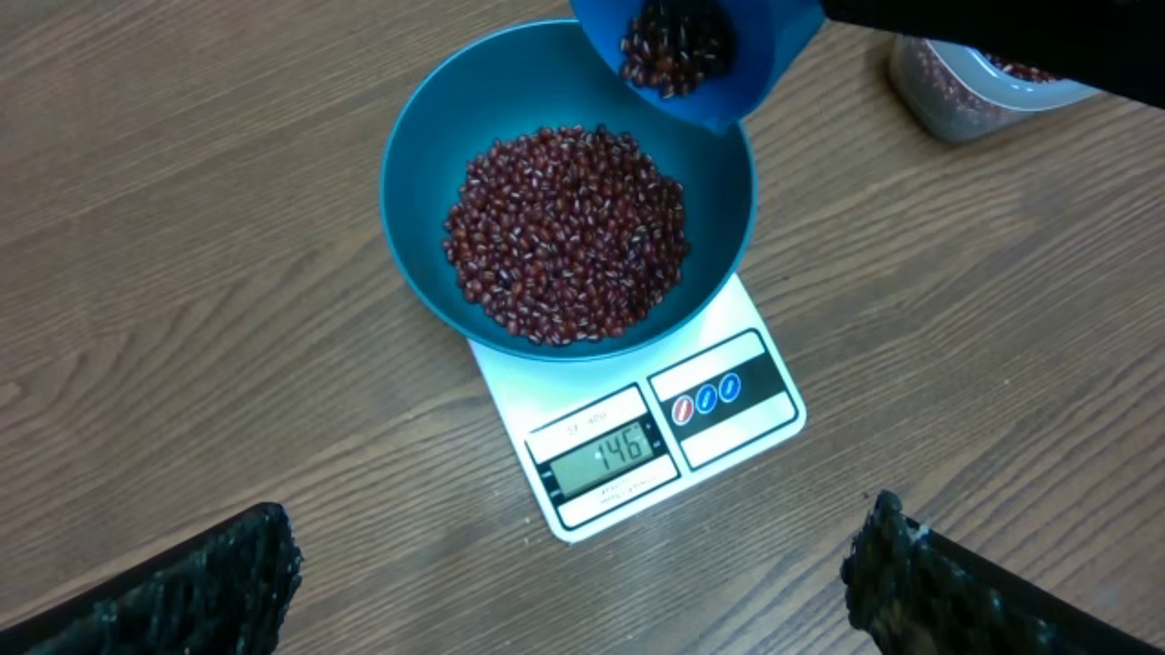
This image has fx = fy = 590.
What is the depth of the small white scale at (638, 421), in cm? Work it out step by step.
Actual span ≈ 15.2 cm
Opposite edges: (514, 446), (767, 332)
Apparent span = √((767 − 514)² + (446 − 332)²) = 277 px
Distance = focal length × actual span ÷ apparent span = 590 × 15.2 ÷ 277 = 32.4 cm
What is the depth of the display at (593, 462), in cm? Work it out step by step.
Actual span ≈ 5.2 cm
Opposite edges: (557, 481), (645, 437)
Apparent span = √((645 − 557)² + (481 − 437)²) = 98 px
Distance = focal length × actual span ÷ apparent span = 590 × 5.2 ÷ 98 = 31.3 cm
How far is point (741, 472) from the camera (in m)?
0.331
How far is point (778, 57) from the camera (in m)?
0.159
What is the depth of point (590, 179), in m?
0.315
